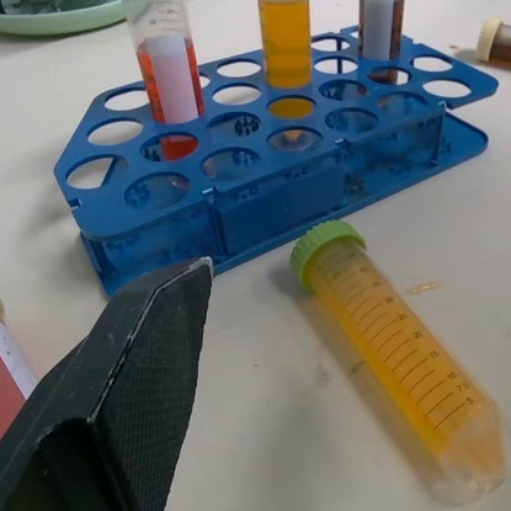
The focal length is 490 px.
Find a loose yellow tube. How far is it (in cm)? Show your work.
Position in the image: (402, 355)
Opposite edges: (314, 227), (492, 487)
Size in the image = √((492 − 314)² + (487 − 227)²) = 315 px
True size ≈ 11.3 cm
Distance from the camera = focal length × true size ÷ size in the image = 490 × 11.3 ÷ 315 = 17.6 cm
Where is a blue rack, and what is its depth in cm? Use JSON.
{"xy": [286, 170], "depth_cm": 21.7}
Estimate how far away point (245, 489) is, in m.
0.15
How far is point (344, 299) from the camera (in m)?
0.19
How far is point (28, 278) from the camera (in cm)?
22.4
